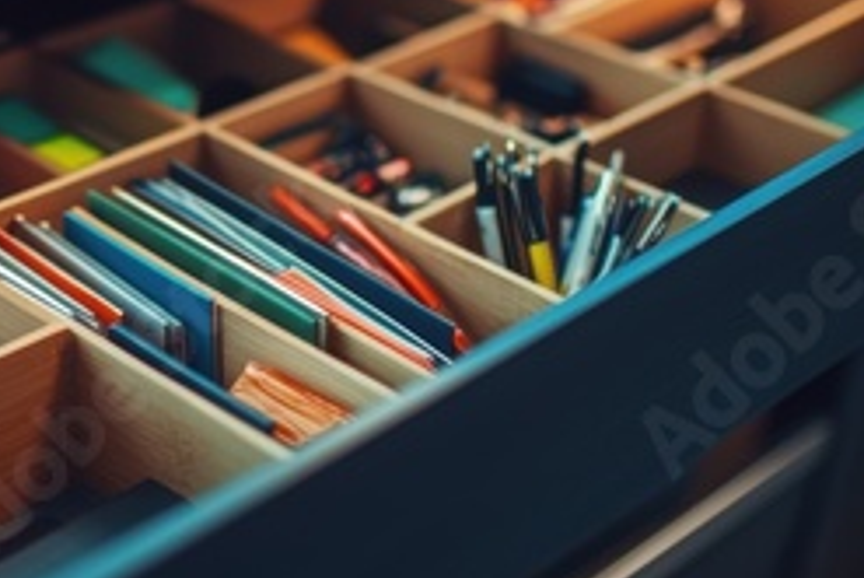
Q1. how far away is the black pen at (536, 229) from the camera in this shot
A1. The depth is 5.1 ft.

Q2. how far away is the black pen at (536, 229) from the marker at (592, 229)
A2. About 0.1 ft.

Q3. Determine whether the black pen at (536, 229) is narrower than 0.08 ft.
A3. Yes

